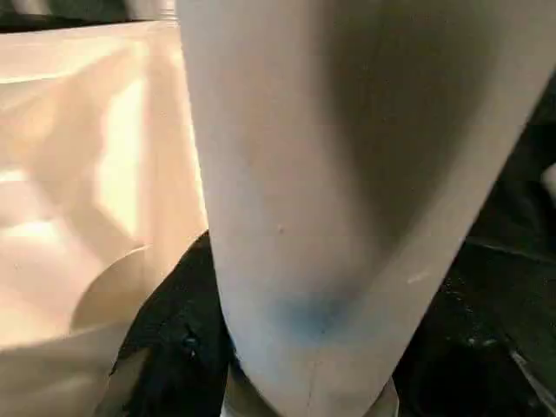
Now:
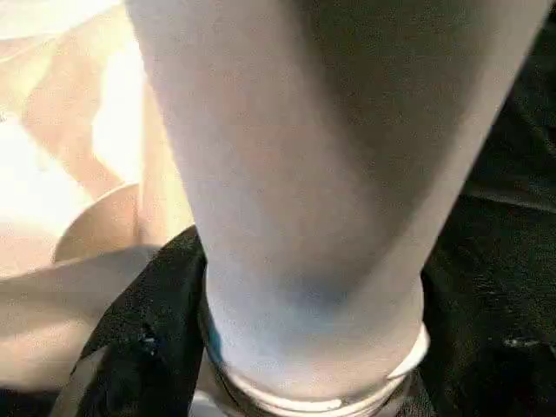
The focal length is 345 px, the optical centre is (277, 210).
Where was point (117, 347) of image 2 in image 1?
on the gripper
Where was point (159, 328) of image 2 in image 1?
on the gripper
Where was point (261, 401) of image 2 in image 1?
out of view
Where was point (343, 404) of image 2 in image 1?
out of view
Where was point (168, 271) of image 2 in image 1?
on the gripper
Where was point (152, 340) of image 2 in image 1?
on the gripper
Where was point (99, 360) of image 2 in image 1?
on the gripper
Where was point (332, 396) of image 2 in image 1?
out of view
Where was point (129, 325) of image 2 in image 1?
on the gripper
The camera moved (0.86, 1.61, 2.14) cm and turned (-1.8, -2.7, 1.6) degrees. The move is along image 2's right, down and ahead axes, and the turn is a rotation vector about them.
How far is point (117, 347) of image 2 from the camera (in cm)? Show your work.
Same point in image 1: it moves with the camera, so can't triangulate
Estimated depth ≈ 6.3 cm
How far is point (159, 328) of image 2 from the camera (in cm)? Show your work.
Same point in image 1: it moves with the camera, so can't triangulate
Estimated depth ≈ 6.7 cm
